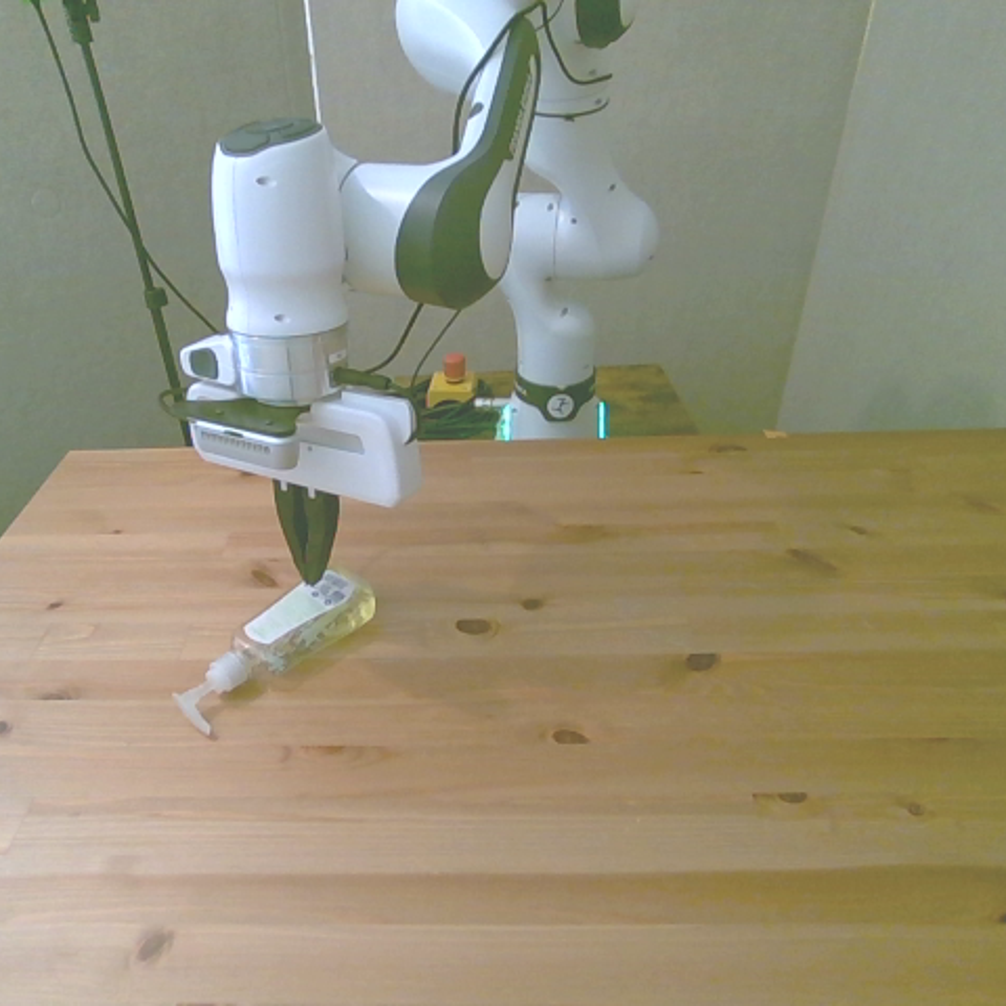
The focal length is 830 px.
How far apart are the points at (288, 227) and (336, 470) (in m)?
0.175
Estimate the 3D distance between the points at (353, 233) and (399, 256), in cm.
4.0
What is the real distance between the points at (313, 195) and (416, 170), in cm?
8.7
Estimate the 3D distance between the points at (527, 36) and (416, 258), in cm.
21.4
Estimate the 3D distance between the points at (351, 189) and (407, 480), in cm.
21.1
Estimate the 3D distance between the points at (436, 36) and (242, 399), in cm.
32.9
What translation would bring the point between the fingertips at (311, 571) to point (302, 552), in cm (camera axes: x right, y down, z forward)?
-0.4, -1.7, -2.1
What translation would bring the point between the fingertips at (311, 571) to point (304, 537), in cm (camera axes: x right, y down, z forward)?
-0.1, -3.0, -3.0
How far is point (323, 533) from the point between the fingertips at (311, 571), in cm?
4.4
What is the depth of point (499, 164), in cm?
58.5
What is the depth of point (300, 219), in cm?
52.9
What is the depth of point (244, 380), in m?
0.585
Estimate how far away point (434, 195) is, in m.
0.554
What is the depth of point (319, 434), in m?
0.608
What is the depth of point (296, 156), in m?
0.517
